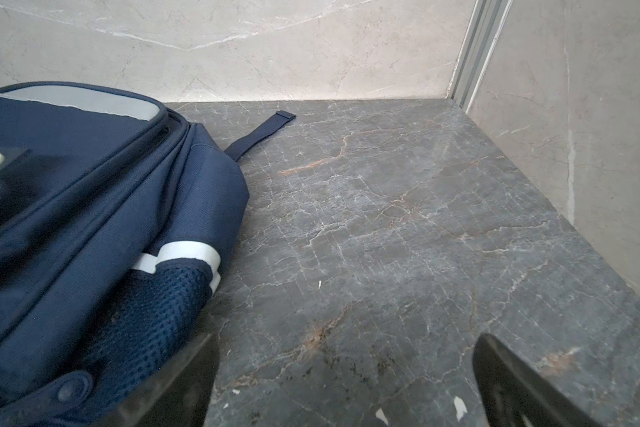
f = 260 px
The distance from the fingertips to the bag near (120,195) is 6.6 in.
The lateral move that lines the hand up with the strap near (274,123) is 3.8 in left.
Projected onto the approach axis, the distance from the fingertips to the strap near (274,123) comes to 11.5 in.
